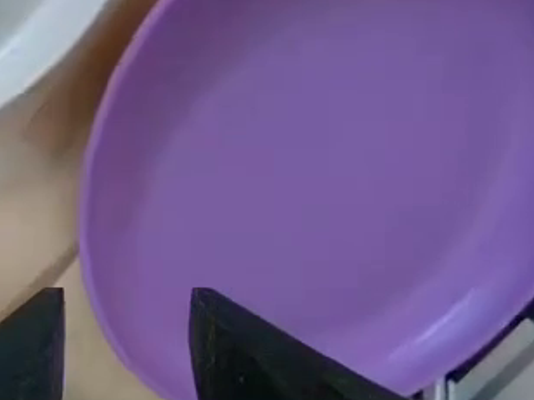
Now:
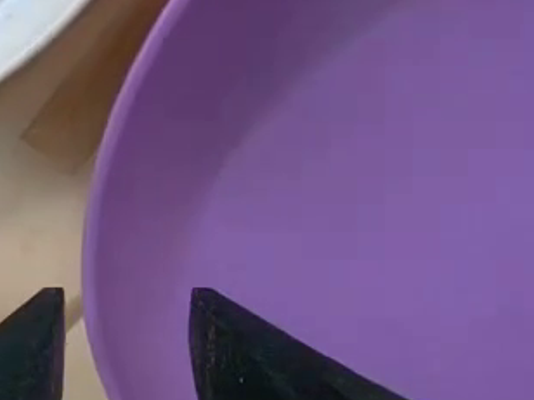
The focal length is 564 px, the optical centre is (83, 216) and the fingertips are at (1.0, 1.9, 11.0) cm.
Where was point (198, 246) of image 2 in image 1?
[158, 220]
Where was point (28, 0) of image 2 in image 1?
[30, 40]
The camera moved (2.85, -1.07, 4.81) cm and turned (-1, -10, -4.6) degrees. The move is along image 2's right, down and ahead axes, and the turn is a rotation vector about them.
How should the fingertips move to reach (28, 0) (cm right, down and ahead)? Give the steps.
In image 1: (30, 40)
Lens distortion: small
Corrected for the turn = (30, 40) rotated by (1, 10, 4.6) degrees = (143, 29)
Shift in x = 143 - 28 = 115 px
Pixels from centre = 143 - 83 = 60 px
Depth = (focal length · move right - pixels from centre · move ahead) / shift = (564 · 2.85 - 60 · 4.81) / 115 = (1607.4 - 288.6) / 115 = 1318.8 / 115 = 11.5 cm
Right of the camera = (x - centre x) · depth / focal length = (28 - 83) · 11.5 / 564 = -1.1 cm
Down from the camera = (y - centre y) · depth / focal length = (0 - 216) · 11.5 / 564 = -4.4 cm
From the fingertips = (right, down, depth) - fingertips = (-1.1, -4.4, 11.5) - (1.0, 1.9, 11.0) = (-2.1, -6.3, 0.5) cm
Would the fingertips close on that exact spot? no
